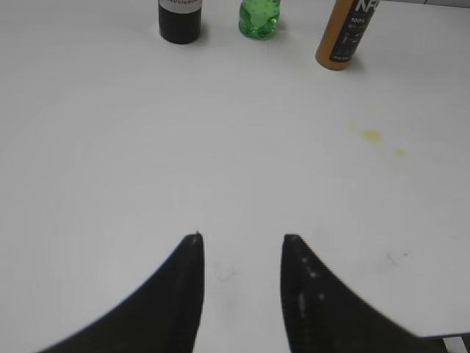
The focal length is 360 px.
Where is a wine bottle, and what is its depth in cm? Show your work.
Location: (178, 15)
Edges: (158, 22), (200, 22)
Apparent size = 200 - 158 = 42 px
Real size ~ 5.6 cm
Distance from the camera = focal length * real size / apparent size = 360 * 5.6 / 42 = 48.0 cm
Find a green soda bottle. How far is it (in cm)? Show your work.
Location: (258, 14)
Edges: (239, 18), (278, 20)
Apparent size = sqrt((278 - 239)**2 + (20 - 18)**2) = 39 px
Real size ~ 5.4 cm
Distance from the camera = focal length * real size / apparent size = 360 * 5.4 / 39 = 49.8 cm
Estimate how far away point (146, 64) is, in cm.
47.5
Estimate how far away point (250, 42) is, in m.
0.522
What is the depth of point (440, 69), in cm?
52.0
